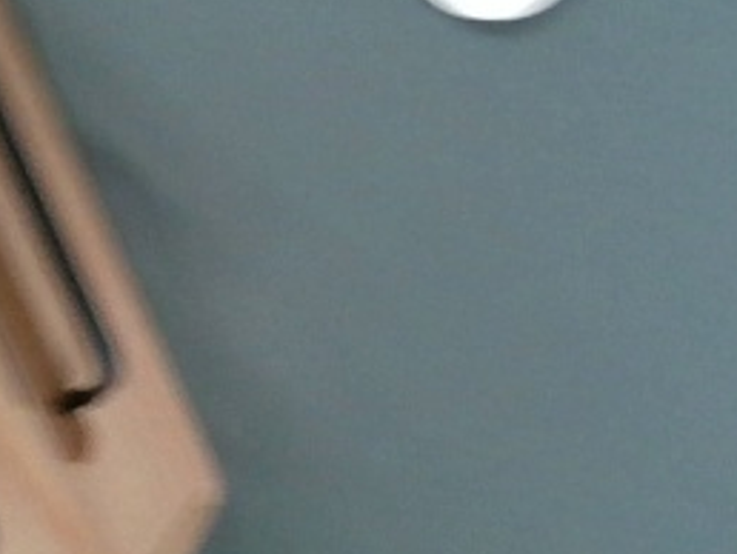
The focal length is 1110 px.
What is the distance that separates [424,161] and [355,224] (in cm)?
4.6

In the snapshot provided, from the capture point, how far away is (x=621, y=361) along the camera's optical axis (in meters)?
0.545

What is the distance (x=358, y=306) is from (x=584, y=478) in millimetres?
144

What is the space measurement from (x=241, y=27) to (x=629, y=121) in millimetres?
189

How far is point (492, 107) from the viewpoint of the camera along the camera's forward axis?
1.716 feet

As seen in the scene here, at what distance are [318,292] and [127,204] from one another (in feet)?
0.356

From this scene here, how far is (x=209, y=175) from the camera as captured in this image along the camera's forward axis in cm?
55.2

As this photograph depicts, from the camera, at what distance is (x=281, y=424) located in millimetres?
581

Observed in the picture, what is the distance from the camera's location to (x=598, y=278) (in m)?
0.537

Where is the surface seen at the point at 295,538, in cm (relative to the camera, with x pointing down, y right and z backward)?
(14.3, -4.0, -59.7)

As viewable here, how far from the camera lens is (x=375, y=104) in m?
0.531

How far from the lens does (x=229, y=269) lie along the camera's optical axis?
0.563 metres

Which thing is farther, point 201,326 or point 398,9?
point 201,326

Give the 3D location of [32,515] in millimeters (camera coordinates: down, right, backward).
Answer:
(87, -123, -395)

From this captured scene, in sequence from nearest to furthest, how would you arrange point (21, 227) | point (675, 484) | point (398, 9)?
point (21, 227) < point (398, 9) < point (675, 484)

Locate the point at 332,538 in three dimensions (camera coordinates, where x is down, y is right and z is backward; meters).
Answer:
(0.142, -0.020, -0.594)

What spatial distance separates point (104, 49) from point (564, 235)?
243mm

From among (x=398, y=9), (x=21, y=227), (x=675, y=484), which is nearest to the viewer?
(x=21, y=227)

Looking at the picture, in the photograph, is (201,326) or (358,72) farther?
(201,326)

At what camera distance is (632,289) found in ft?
1.757

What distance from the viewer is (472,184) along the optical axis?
534mm

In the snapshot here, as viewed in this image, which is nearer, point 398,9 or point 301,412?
point 398,9

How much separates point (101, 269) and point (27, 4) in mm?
138
